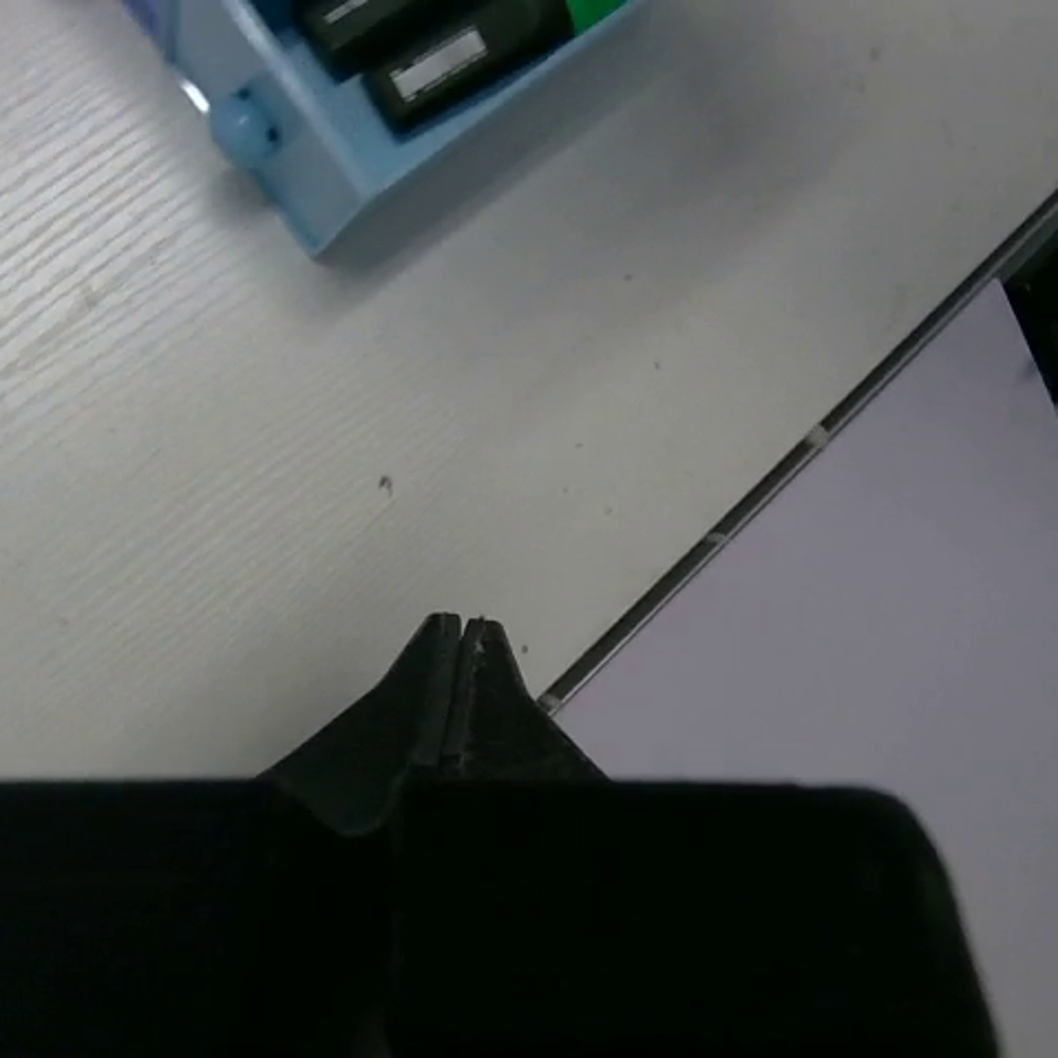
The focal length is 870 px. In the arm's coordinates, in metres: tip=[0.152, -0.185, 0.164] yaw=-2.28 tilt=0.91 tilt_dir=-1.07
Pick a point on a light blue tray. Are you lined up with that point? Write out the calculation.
Light blue tray: pixel (336, 166)
Spot straight below the gripper: (295, 563)
Gap right in the image ~ -0.002 m
Gap up in the image ~ 0.105 m
Image right, in the arm's axes = (cos(yaw), sin(yaw)) = (cos(-2.28), sin(-2.28)) = (-0.651, -0.759)
Image up, in the arm's axes = (-sin(yaw), cos(yaw)) = (0.759, -0.651)
Move = gap right * image right + gap up * image up = -0.002 * (-0.651, -0.759) + 0.105 * (0.759, -0.651) = (0.081, -0.067) m
New position = tip + move = (0.152, -0.185) + (0.081, -0.067) = (0.233, -0.252) m
Distance to move = sqrt(0.081**2 + (-0.067)**2) = 0.105 m
Lined up (within 0.02 m)? 0.105 >= 0.02, so no
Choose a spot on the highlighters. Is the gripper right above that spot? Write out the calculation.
Highlighters: pixel (447, 56)
Spot straight below the gripper: (295, 563)
Gap right in the image ~ 0.046 m
Gap up in the image ~ 0.165 m
Image right, in the arm's axes = (cos(yaw), sin(yaw)) = (cos(-2.28), sin(-2.28)) = (-0.651, -0.759)
Image up, in the arm's axes = (-sin(yaw), cos(yaw)) = (0.759, -0.651)
Move = gap right * image right + gap up * image up = 0.046 * (-0.651, -0.759) + 0.165 * (0.759, -0.651) = (0.095, -0.142) m
New position = tip + move = (0.152, -0.185) + (0.095, -0.142) = (0.247, -0.327) m
Distance to move = sqrt(0.095**2 + (-0.142)**2) = 0.171 m
Lined up (within 0.02 m)? 0.171 >= 0.02, so no
